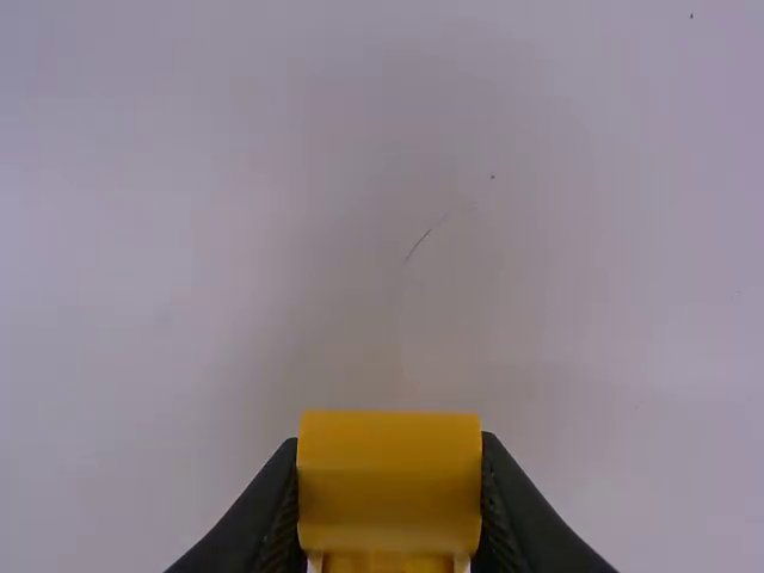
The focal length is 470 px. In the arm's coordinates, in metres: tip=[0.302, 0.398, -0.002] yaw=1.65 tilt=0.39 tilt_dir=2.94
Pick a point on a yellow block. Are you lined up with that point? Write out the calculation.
Yellow block: at (390, 481)
Going straight down, the gripper lands at: (386, 463)
Gap right in the picture ≈ -0.001 m
Gap up in the picture ≈ 0.003 m
Picture right, in the arm's axes = (cos(yaw), sin(yaw)) = (cos(1.65), sin(1.65)) = (-0.079, 0.997)
Picture up, in the arm's axes = (-sin(yaw), cos(yaw)) = (-0.997, -0.079)
Move = gap right · picture right + gap up · picture up = -0.001 · (-0.079, 0.997) + 0.003 · (-0.997, -0.079) = (-0.003, -0.001) m
Target = tip + move = (0.302, 0.398) + (-0.003, -0.001) = (0.299, 0.397) m
Distance to move = √((-0.003)² + (-0.001)²) = 0.003 m
Lined up (within 0.02 m)? 0.003 < 0.02, so yes
